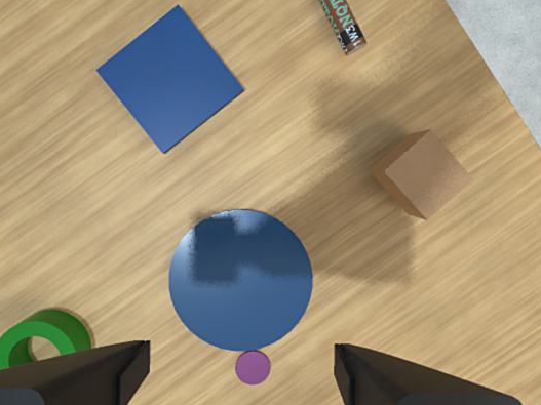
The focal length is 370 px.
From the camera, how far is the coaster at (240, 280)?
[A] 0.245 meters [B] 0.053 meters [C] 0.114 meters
A
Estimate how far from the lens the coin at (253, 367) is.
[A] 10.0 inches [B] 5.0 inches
A
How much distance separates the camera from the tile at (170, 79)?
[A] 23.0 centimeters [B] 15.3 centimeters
A
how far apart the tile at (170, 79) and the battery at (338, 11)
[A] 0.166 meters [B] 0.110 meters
B
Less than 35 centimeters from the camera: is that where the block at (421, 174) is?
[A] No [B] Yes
B
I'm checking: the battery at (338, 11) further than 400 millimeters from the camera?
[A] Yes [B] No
B
